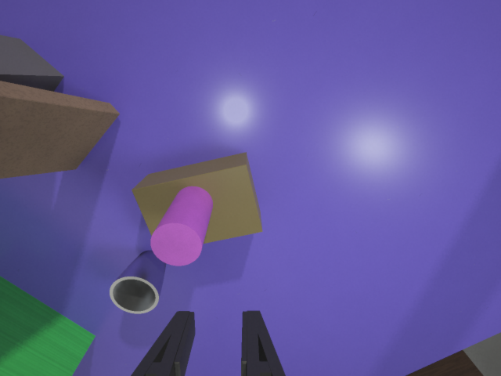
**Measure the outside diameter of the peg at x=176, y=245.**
3.6 cm.

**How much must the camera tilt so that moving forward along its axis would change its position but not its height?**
68 deg.

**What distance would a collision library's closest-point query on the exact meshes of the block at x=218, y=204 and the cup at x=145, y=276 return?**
2.9 cm.

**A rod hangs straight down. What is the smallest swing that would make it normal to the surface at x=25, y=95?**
89 deg.

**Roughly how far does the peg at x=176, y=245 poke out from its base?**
6.7 cm.

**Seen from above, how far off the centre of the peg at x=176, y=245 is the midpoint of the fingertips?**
4.9 cm.

